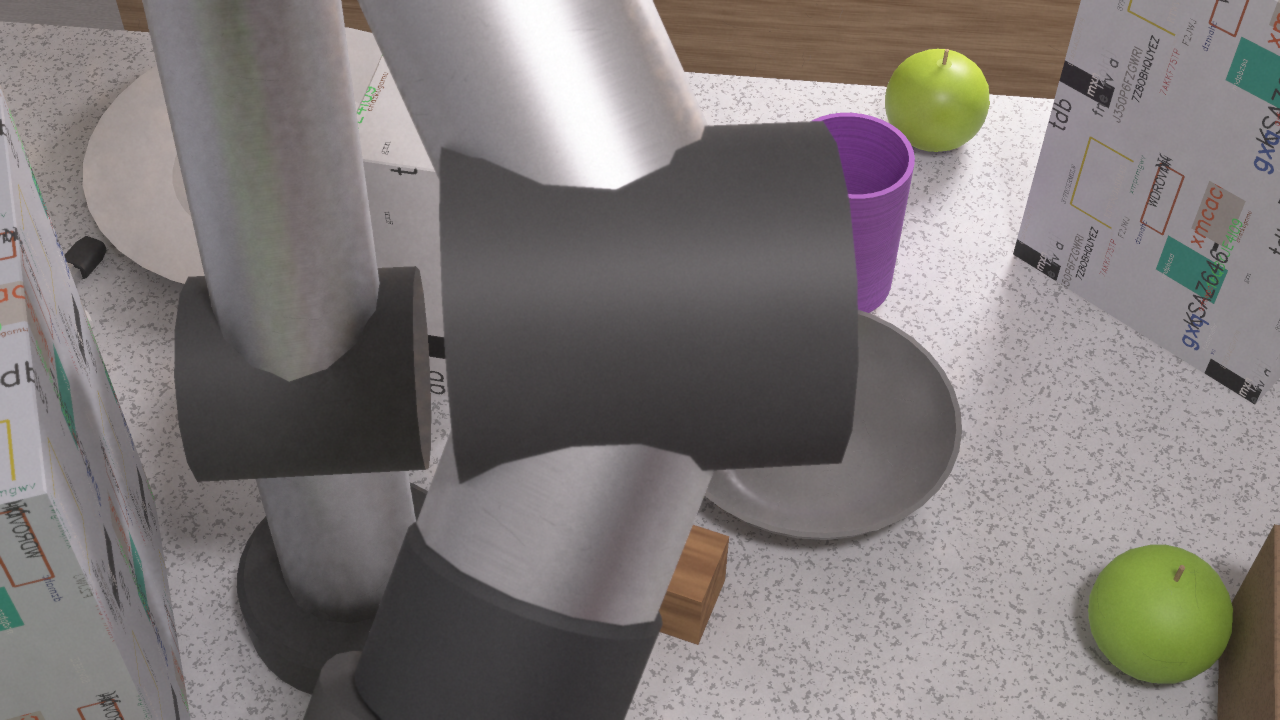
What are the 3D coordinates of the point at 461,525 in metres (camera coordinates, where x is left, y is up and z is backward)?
(0.042, -0.039, -0.387)

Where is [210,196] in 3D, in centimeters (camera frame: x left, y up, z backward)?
(15.0, 5.7, -57.9)

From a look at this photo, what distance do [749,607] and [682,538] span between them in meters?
0.421

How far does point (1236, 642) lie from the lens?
0.765 metres

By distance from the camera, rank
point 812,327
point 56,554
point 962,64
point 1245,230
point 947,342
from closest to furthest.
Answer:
point 812,327
point 56,554
point 1245,230
point 947,342
point 962,64

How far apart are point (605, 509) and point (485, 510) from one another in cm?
2.8

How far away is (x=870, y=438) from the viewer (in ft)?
2.857

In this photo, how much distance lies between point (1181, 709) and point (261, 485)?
0.434 meters

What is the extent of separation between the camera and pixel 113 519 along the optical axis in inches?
25.99

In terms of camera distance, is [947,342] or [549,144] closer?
[549,144]

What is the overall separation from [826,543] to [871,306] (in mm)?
159

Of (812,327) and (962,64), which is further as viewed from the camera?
(962,64)

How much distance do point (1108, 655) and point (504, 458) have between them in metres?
0.478

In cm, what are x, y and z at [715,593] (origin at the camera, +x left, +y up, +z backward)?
(-3.6, -11.3, -80.0)

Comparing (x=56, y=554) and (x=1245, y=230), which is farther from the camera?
(x=1245, y=230)

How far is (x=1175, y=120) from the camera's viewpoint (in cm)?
82.1

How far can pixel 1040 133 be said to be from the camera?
102.8 centimetres

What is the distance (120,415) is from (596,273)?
0.481 meters

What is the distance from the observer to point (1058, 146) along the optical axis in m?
0.887

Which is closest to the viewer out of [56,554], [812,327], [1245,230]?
[812,327]

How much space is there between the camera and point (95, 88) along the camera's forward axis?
1.045 m

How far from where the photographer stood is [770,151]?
14.84 inches

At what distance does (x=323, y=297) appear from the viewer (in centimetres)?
61.0
